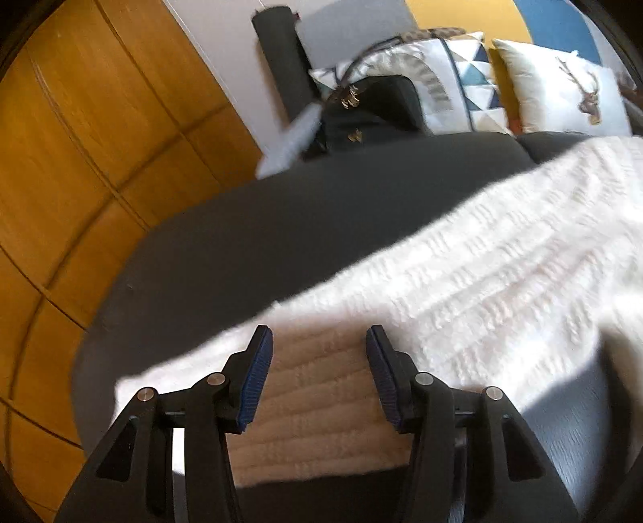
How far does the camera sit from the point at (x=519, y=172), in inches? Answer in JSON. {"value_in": 5.7}
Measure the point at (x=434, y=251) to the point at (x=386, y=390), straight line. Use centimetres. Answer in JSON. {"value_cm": 9.3}
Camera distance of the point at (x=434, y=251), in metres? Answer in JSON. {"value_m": 0.138}
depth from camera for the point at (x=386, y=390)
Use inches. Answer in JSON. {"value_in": 3.1}
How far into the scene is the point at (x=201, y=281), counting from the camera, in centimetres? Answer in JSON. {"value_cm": 24.6}
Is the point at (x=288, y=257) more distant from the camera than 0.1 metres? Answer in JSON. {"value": true}
